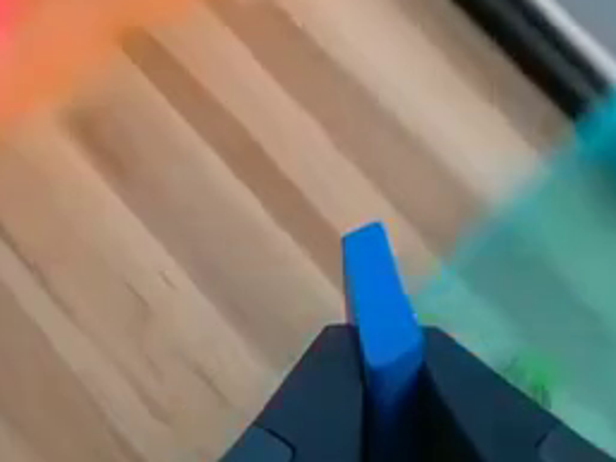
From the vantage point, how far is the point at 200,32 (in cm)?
35.6

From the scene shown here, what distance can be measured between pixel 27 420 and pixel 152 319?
59 mm

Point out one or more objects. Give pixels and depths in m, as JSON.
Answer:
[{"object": "blue eraser", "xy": [372, 305], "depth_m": 0.100}]

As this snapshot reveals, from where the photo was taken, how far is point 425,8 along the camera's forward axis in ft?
1.243

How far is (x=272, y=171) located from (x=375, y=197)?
0.047 m

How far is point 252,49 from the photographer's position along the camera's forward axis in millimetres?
358

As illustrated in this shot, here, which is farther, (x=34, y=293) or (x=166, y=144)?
(x=166, y=144)

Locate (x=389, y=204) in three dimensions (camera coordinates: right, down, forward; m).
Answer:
(0.036, -0.012, 0.344)

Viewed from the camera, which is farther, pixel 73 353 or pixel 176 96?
pixel 176 96

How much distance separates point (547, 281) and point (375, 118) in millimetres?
106

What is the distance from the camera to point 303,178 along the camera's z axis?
341mm

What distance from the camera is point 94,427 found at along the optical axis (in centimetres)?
29.6

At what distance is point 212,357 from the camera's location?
0.311m

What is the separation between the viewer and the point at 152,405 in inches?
11.88

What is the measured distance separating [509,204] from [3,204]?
0.218 meters

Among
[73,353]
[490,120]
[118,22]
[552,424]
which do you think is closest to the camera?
[552,424]

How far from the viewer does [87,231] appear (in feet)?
1.048

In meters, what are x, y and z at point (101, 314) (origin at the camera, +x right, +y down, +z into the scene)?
(-0.082, 0.033, 0.310)
